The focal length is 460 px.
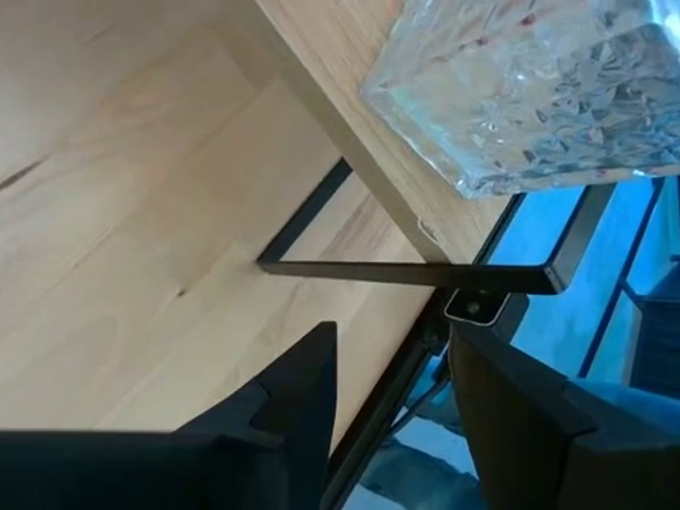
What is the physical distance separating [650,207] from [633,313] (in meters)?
0.62

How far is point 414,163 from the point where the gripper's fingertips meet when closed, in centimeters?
5.3

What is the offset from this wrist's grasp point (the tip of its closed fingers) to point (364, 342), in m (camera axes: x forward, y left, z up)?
(0.197, -0.004, -0.038)

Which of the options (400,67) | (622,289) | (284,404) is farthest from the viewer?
(622,289)

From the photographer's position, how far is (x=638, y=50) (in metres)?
0.08

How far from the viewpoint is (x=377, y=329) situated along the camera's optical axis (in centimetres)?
31.1

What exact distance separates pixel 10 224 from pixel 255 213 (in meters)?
0.11

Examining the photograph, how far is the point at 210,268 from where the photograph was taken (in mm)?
245

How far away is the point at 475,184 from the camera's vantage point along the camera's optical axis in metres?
0.14

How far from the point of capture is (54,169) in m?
0.20

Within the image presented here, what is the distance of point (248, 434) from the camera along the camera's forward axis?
0.06m

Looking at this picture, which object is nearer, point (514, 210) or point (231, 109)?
point (514, 210)

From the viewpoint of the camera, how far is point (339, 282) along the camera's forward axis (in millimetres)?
293

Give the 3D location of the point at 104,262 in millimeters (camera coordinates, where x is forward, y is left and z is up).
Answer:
(216, 110, -4)

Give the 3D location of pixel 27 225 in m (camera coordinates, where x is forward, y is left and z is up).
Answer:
(0.199, 0.134, 0.012)

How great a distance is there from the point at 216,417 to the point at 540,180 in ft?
0.33

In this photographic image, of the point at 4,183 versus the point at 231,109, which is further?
the point at 231,109

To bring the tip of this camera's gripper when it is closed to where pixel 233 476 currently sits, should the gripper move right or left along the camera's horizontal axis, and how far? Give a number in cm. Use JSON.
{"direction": "left", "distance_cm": 2.2}

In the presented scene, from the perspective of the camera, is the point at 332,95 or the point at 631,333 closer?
the point at 332,95

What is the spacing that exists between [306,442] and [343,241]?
23.0 centimetres

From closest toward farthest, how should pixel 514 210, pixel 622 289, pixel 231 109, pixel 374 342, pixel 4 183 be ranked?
pixel 514 210, pixel 4 183, pixel 231 109, pixel 374 342, pixel 622 289

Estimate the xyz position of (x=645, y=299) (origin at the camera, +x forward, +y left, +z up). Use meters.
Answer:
(2.400, -1.637, -0.239)

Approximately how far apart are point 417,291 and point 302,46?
240 mm

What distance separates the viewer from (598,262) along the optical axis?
2161 millimetres

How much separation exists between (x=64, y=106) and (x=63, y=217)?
4.9cm

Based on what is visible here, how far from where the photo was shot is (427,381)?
1.048 ft

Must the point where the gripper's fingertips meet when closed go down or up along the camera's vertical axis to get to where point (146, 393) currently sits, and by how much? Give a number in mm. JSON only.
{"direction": "down", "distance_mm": 48}
